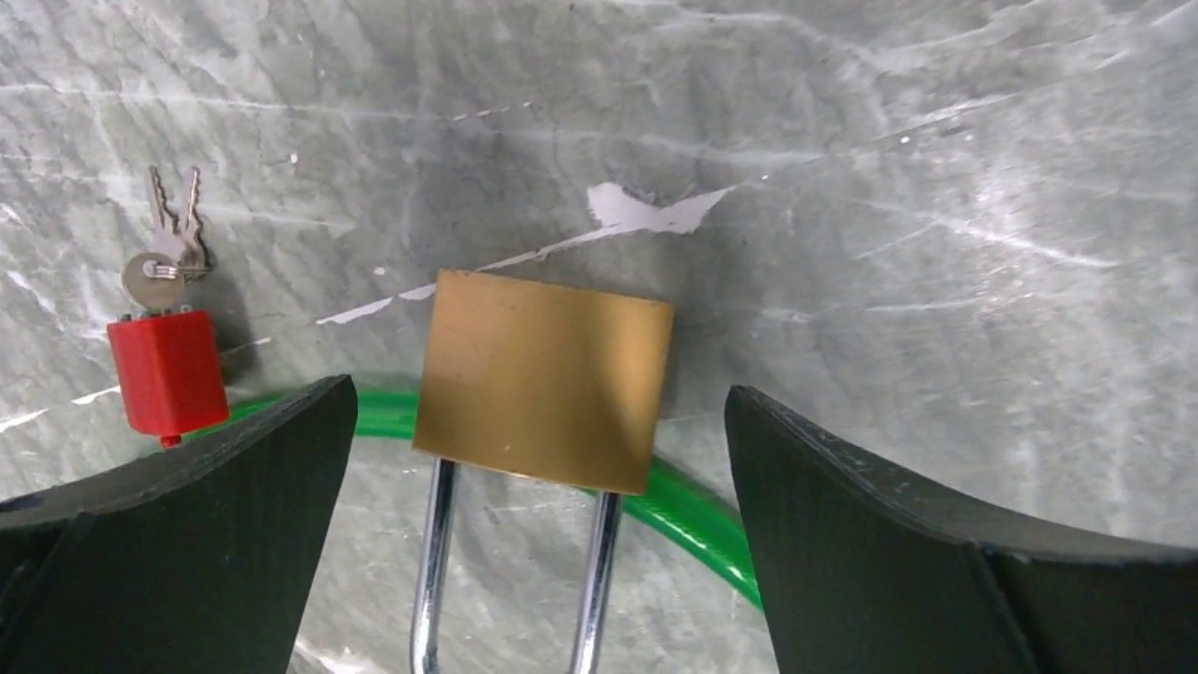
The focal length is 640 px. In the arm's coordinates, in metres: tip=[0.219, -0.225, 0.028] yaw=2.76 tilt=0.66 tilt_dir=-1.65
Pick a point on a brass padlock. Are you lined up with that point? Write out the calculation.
Brass padlock: pixel (544, 382)
Where the gripper would land if it went straight down: (540, 396)
Error right in the picture ≈ 0.001 m
Error up in the picture ≈ 0.005 m
Picture right, in the arm's axes = (cos(yaw), sin(yaw)) = (cos(2.76), sin(2.76)) = (-0.928, 0.372)
Picture up, in the arm's axes = (-sin(yaw), cos(yaw)) = (-0.372, -0.928)
Move = error right · picture right + error up · picture up = 0.001 · (-0.928, 0.372) + 0.005 · (-0.372, -0.928) = (-0.003, -0.004) m
Goal = tip + move = (0.219, -0.225) + (-0.003, -0.004) = (0.216, -0.229) m
Length of the move = √((-0.003)² + (-0.004)²) = 0.005 m
Lined up (within 0.02 m)? 0.005 < 0.02, so yes
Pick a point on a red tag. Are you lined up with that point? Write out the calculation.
Red tag: pixel (165, 365)
Where the gripper would land if it went straight down: (540, 396)
Error right in the picture ≈ -0.096 m
Error up in the picture ≈ 0.002 m
Picture right, in the arm's axes = (cos(yaw), sin(yaw)) = (cos(2.76), sin(2.76)) = (-0.928, 0.372)
Picture up, in the arm's axes = (-sin(yaw), cos(yaw)) = (-0.372, -0.928)
Move = error right · picture right + error up · picture up = -0.096 · (-0.928, 0.372) + 0.002 · (-0.372, -0.928) = (0.088, -0.038) m
Goal = tip + move = (0.219, -0.225) + (0.088, -0.038) = (0.307, -0.263) m
Length of the move = √(0.088² + (-0.038)²) = 0.096 m
Lined up (within 0.02 m)? 0.096 ≥ 0.02, so no
